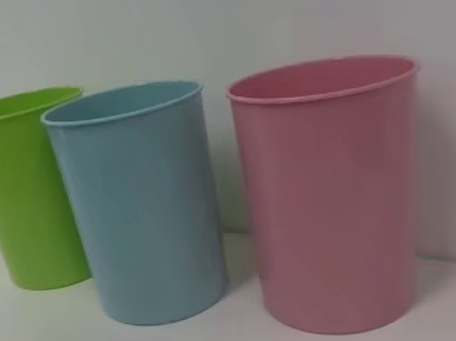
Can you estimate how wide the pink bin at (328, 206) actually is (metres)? Roughly 0.146 m
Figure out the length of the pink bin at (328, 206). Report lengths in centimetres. Roughly 27.0 cm
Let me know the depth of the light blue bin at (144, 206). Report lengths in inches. Roughly 20.6 in
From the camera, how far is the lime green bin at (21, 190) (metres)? Roughly 0.642 m
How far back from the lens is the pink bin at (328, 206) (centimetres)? Roughly 45.7 cm
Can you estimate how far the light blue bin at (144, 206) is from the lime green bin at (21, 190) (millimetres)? Roughly 193 mm
